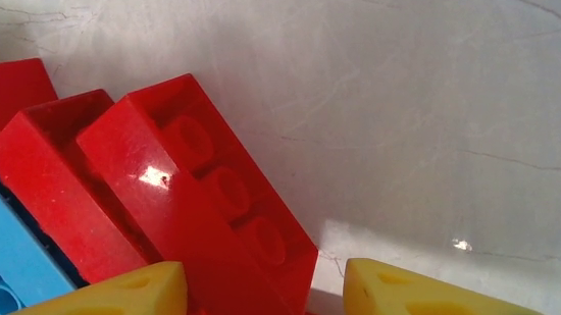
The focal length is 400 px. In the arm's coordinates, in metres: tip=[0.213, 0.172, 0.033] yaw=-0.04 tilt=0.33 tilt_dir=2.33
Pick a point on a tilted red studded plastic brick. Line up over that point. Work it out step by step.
Tilted red studded plastic brick: pixel (196, 189)
Spot straight below the gripper: (263, 279)
Offset right in the picture ~ -0.013 m
Offset up in the picture ~ 0.025 m
Picture right, in the arm's axes = (cos(yaw), sin(yaw)) = (cos(-0.04), sin(-0.04)) = (0.999, -0.040)
Picture up, in the arm's axes = (-sin(yaw), cos(yaw)) = (0.040, 0.999)
Move = offset right * picture right + offset up * picture up = -0.013 * (0.999, -0.040) + 0.025 * (0.040, 0.999) = (-0.012, 0.025) m
Target = tip + move = (0.213, 0.172) + (-0.012, 0.025) = (0.201, 0.197) m
Length of the move = sqrt((-0.012)**2 + 0.025**2) = 0.028 m
Lined up before the move (within 0.02 m)? 0.028 >= 0.02, so no
